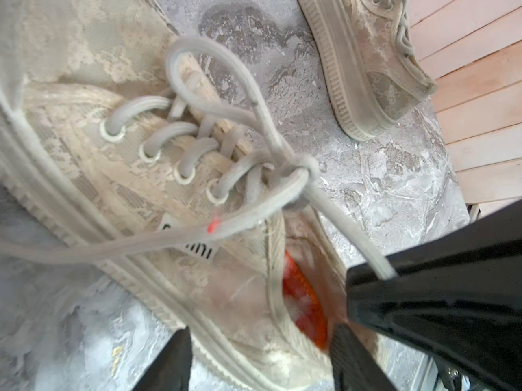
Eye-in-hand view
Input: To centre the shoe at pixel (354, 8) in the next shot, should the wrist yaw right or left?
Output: right
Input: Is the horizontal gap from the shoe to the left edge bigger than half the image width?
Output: yes
